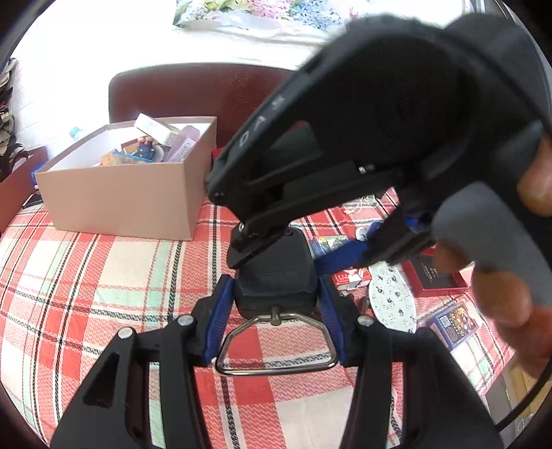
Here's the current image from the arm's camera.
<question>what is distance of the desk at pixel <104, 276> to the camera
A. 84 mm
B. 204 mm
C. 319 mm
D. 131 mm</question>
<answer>B</answer>
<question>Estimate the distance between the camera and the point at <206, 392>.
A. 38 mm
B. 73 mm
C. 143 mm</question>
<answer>C</answer>
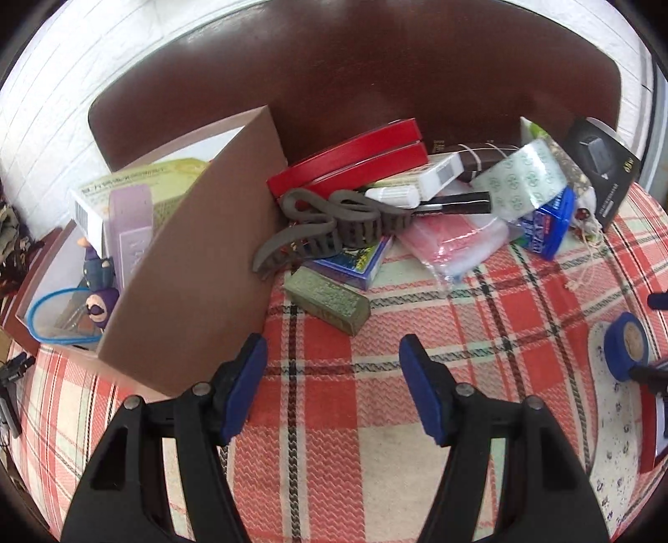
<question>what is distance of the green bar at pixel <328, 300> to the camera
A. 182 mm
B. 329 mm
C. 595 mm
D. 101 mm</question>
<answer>A</answer>
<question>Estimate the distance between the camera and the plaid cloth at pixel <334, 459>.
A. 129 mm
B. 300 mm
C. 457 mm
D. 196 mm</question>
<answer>A</answer>
